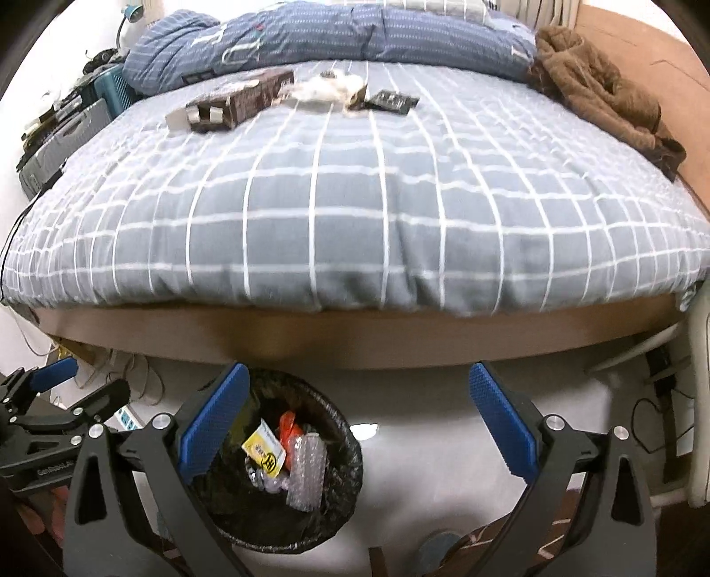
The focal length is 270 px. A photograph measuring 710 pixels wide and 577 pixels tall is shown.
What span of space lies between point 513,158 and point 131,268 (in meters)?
0.378

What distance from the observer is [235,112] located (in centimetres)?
25.8

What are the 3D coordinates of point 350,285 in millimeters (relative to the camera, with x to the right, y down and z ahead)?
(-7, -3, 184)

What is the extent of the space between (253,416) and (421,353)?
34.1 cm

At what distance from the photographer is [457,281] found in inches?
7.37

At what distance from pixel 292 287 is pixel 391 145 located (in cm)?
14.0

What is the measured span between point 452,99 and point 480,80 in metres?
0.408

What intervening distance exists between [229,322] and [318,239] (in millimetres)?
155

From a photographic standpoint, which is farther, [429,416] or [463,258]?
[429,416]

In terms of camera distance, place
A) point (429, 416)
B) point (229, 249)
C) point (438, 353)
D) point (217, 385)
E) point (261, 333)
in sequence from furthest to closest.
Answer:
point (429, 416), point (438, 353), point (261, 333), point (229, 249), point (217, 385)

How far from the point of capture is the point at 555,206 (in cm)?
18.9

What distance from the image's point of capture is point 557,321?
28.3 cm

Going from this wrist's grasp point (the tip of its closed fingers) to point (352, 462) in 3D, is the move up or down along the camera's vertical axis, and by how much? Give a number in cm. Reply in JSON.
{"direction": "down", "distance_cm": 18.1}

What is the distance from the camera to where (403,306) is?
0.661 feet

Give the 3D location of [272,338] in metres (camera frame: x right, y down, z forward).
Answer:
(-0.098, 0.055, 0.287)

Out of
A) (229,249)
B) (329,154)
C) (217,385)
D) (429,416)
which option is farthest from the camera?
(429,416)

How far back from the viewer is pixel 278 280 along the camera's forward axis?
0.584ft

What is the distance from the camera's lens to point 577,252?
0.179m

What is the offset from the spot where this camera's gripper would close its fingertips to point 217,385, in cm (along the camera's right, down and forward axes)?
(-5.4, -0.1, -4.2)

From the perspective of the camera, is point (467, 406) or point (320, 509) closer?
point (320, 509)

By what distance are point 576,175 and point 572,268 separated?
0.445 ft

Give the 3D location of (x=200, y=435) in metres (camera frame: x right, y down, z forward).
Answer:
(-0.049, 0.044, 0.064)

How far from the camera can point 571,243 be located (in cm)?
17.9

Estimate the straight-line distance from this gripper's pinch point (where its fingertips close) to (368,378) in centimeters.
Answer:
49.8

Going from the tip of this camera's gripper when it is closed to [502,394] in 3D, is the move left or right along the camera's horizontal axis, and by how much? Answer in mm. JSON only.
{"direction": "right", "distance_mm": 49}

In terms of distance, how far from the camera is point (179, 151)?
0.245 metres

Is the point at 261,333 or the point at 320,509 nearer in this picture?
the point at 261,333
